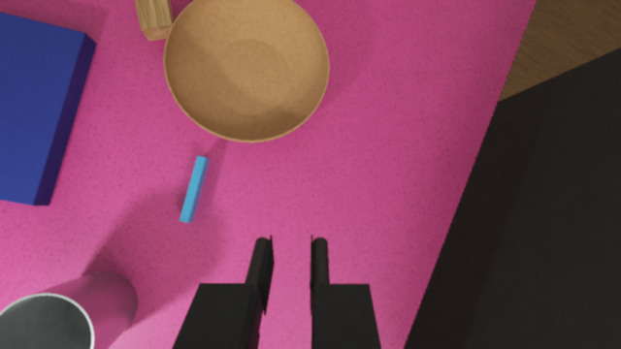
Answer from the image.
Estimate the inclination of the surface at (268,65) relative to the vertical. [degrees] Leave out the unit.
90
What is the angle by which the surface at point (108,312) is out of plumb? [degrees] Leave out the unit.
1
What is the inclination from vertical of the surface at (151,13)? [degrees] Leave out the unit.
90
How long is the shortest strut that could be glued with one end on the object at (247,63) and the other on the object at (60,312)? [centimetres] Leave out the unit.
17.2
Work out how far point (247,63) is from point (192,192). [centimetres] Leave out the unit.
16.3
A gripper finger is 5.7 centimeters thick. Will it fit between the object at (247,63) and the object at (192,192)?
no
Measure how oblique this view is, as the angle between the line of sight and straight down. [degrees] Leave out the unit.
10
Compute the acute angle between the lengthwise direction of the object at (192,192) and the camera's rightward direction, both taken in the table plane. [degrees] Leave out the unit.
77
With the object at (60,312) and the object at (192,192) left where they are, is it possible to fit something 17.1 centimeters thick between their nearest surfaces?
no
